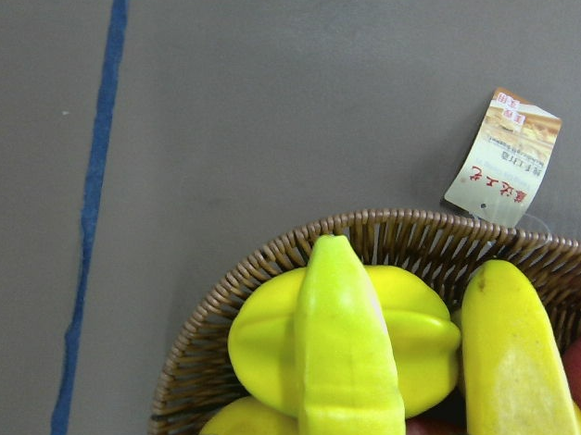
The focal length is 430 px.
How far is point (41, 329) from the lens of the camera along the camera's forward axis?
0.799ft

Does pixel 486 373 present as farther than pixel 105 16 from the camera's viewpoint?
No

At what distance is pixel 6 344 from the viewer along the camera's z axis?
244 millimetres

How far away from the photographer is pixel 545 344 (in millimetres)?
166

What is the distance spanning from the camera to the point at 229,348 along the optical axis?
0.628 ft

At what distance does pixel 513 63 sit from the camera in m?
0.24

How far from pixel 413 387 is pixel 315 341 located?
0.207ft

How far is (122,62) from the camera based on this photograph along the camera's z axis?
242 mm

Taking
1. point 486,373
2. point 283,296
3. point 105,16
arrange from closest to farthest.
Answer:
point 486,373
point 283,296
point 105,16

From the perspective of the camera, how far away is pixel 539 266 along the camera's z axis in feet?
0.69

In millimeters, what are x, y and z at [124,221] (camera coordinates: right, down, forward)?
(-94, 2, 243)

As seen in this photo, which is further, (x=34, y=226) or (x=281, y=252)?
(x=34, y=226)

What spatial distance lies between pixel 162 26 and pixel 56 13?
0.06 metres

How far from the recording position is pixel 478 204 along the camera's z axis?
236 mm

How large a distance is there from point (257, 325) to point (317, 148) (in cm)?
10.8

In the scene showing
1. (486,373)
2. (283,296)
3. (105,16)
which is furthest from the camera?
(105,16)

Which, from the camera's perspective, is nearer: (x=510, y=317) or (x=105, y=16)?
(x=510, y=317)

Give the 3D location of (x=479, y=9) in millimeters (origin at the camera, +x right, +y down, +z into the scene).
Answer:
(107, -118, 242)

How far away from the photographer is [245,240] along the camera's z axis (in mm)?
243

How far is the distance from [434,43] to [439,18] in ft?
0.05

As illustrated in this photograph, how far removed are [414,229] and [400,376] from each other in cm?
6.6

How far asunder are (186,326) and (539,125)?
0.22m

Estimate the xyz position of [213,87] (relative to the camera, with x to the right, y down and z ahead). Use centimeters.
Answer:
(-4.3, -7.4, 24.2)
